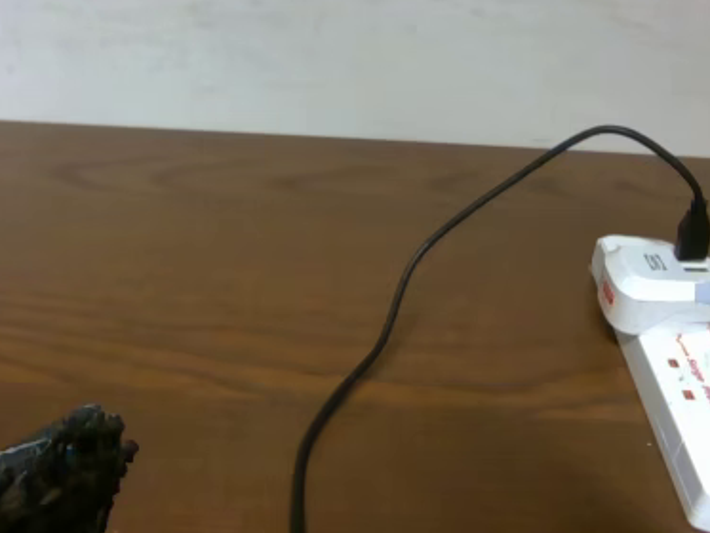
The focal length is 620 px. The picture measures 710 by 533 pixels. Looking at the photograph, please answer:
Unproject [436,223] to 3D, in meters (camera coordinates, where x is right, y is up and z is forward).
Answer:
(0.065, 0.034, 0.479)

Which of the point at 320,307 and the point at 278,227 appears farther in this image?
the point at 278,227

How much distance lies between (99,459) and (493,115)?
55.6 cm

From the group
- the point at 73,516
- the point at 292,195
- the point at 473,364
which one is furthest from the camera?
the point at 292,195

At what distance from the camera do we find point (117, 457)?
100 millimetres

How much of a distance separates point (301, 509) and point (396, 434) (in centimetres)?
5.9

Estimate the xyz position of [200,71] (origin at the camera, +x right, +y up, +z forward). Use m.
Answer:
(-0.147, 0.188, 0.600)

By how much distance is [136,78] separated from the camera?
2.012 ft

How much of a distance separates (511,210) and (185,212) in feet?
0.852

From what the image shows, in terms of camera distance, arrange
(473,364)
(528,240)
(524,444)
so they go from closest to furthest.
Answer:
(524,444), (473,364), (528,240)

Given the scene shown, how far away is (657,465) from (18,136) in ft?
2.040

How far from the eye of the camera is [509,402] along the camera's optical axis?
32.4 cm

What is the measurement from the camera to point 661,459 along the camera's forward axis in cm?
28.9

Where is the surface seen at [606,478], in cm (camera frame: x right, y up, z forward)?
(11.8, -9.9, 28.2)

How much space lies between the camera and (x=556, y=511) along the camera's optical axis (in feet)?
0.885

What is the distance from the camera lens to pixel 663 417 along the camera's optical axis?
0.294 metres

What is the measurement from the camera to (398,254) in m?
0.443

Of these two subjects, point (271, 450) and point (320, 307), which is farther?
point (320, 307)

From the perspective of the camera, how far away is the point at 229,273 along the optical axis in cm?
42.6

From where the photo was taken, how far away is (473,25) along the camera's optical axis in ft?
1.799

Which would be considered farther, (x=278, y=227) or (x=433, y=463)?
(x=278, y=227)

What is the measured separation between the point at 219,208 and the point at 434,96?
237mm

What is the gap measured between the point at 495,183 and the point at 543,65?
0.130 metres
